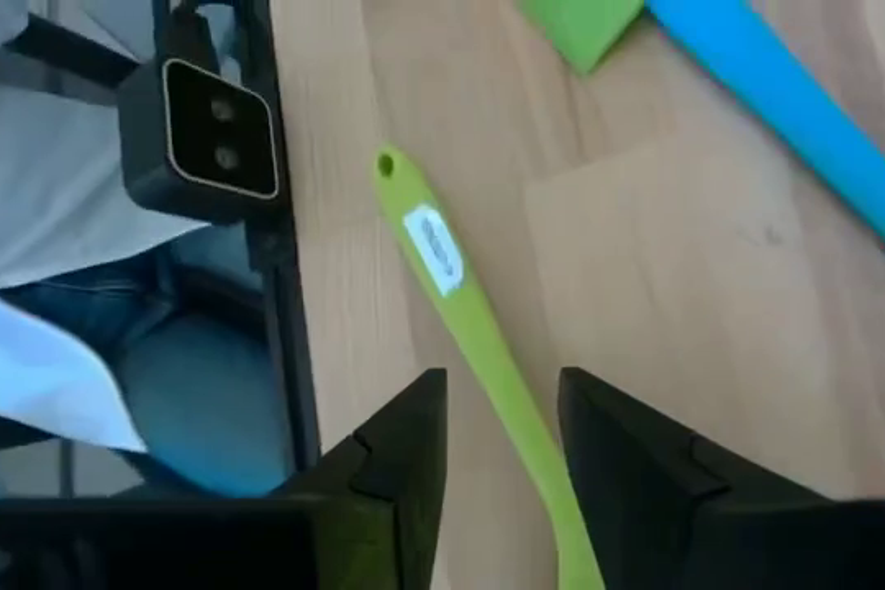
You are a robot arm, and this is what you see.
Am I, at my fingertips, closer than 100 mm to the green utensil seen at 423,235? True or false?
=> true
